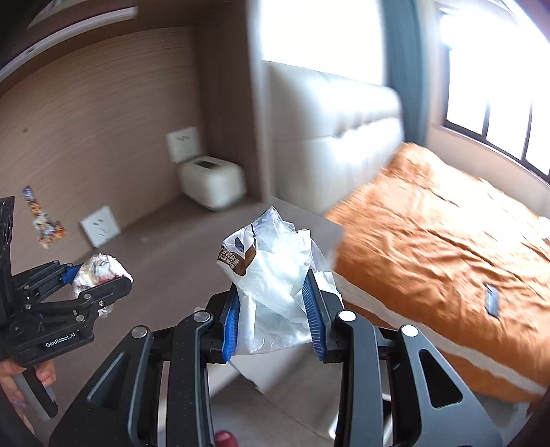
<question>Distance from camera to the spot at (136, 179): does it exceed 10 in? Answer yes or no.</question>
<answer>yes</answer>
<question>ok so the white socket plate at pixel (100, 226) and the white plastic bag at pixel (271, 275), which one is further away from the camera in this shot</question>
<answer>white socket plate</answer>
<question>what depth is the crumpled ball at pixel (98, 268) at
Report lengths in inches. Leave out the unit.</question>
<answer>5.2</answer>
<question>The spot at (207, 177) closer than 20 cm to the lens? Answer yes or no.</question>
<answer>no</answer>
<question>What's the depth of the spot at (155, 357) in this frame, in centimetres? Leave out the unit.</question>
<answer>6.0</answer>
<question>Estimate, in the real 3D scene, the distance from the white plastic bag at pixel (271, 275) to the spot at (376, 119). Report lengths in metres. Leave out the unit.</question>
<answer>1.331</answer>
